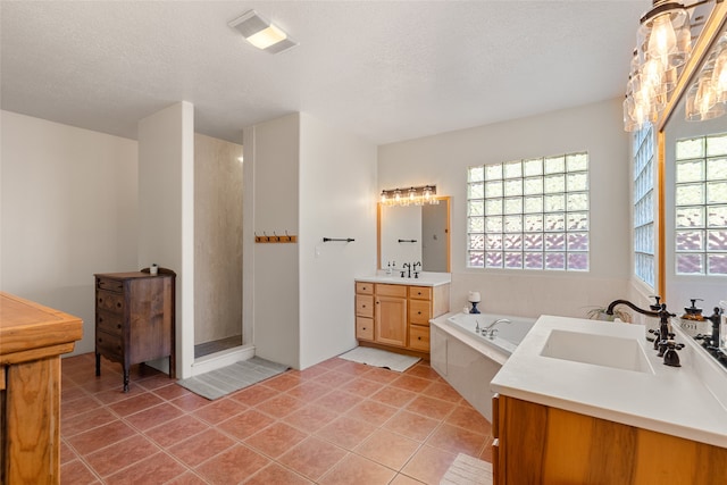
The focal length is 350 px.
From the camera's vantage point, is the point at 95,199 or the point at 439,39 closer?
the point at 439,39

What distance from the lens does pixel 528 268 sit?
369cm

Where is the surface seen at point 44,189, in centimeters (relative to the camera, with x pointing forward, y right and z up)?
(371, -334, 56)

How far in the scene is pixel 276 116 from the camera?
3648 mm

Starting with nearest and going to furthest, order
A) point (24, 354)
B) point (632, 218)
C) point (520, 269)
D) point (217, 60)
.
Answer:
point (24, 354), point (217, 60), point (632, 218), point (520, 269)

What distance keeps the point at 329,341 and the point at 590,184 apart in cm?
304

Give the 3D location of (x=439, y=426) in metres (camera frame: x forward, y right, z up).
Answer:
(2.45, 0.52, -1.27)

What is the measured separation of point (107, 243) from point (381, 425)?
3.78 meters

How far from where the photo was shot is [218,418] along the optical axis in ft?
8.41

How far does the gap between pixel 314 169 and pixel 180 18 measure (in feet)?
6.02

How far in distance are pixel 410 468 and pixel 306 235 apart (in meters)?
2.25

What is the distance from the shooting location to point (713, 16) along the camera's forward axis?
3.86 ft

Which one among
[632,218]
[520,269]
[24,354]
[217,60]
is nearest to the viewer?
[24,354]

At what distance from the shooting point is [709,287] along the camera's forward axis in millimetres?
1217

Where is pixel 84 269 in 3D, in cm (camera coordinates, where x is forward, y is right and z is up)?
(400, -314, -31)

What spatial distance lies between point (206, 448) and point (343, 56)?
2.69 meters

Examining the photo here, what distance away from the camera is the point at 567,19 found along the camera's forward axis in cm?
205

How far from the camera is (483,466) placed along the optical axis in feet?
6.59

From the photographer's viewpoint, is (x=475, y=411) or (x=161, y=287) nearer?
(x=475, y=411)

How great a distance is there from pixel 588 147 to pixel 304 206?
2.79m

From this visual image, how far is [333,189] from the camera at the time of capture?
399cm

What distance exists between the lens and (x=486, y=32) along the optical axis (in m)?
2.16

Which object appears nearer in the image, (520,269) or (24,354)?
(24,354)
